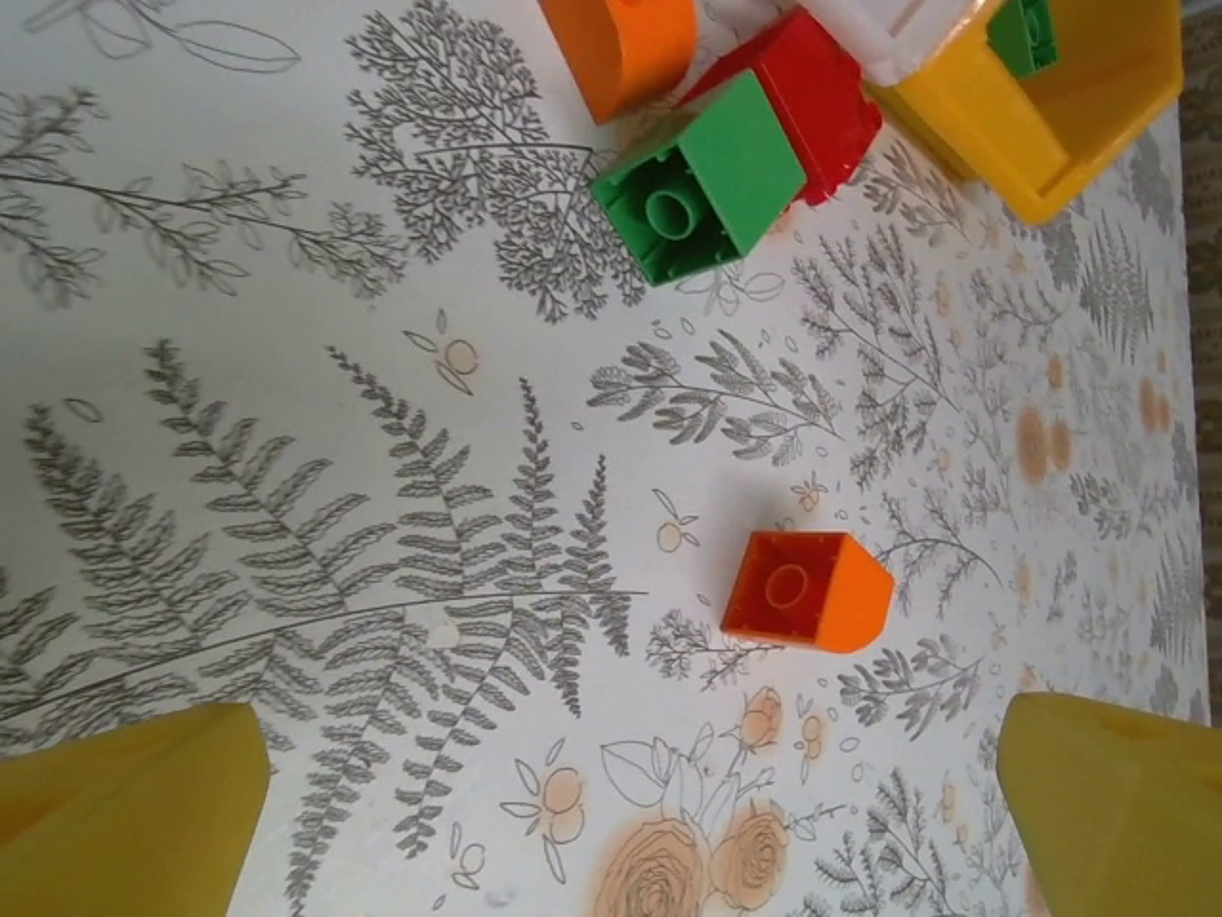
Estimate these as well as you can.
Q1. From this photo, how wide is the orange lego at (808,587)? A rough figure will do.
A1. 42 millimetres

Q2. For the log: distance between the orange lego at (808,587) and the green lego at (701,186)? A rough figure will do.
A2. 104 millimetres

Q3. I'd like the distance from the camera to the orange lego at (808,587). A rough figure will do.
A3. 195 millimetres

